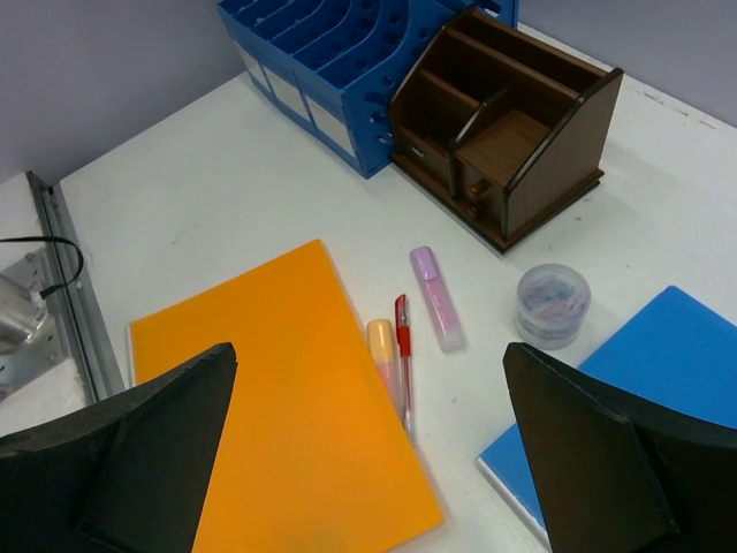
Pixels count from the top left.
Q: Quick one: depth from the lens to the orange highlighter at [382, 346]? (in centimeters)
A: Looks like 42.3 centimeters.
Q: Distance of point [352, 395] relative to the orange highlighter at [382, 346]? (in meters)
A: Looks like 0.053 meters.
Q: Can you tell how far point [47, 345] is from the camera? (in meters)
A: Maybe 0.513 meters.
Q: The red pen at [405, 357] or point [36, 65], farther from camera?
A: Point [36, 65].
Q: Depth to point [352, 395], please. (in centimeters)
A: Roughly 41.0 centimeters.
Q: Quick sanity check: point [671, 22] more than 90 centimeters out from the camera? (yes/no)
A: No
